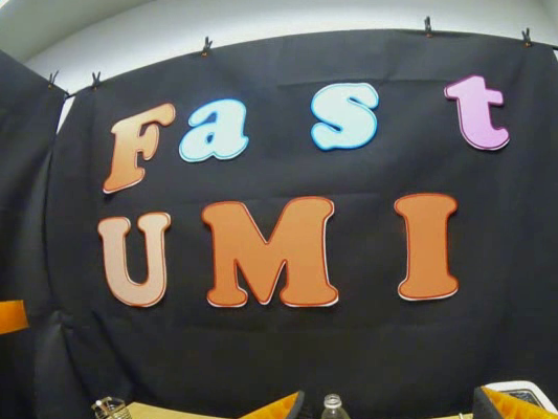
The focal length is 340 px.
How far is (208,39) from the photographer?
119.2 centimetres

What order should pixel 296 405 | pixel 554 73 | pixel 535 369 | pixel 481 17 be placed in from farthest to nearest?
pixel 481 17
pixel 554 73
pixel 535 369
pixel 296 405

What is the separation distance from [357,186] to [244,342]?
579 mm

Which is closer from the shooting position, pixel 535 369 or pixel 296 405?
pixel 296 405

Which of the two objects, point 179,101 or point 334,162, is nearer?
point 334,162

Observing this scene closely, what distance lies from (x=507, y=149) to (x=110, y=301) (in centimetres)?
140.8

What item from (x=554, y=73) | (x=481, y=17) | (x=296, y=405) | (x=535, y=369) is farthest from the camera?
(x=481, y=17)

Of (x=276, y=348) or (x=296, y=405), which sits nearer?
(x=296, y=405)

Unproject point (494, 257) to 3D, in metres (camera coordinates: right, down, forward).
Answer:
(0.585, 0.141, 0.770)

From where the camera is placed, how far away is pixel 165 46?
126.2 centimetres

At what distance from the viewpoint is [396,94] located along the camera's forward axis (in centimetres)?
92.4

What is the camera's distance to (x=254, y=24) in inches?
46.54

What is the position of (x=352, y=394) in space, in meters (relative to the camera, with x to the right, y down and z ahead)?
(0.170, 0.577, 0.781)

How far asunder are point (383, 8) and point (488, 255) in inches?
45.20

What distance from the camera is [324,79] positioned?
3.262 feet

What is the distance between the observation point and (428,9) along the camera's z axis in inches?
41.48

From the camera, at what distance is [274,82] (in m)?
1.034

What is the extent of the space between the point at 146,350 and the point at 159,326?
4.95 inches

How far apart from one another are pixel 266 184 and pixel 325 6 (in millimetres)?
922

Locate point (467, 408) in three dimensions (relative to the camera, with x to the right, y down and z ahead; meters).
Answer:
(0.502, 0.654, 0.690)

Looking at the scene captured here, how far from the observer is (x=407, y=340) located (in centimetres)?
78.0

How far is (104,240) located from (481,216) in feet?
4.006

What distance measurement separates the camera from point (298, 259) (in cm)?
87.6
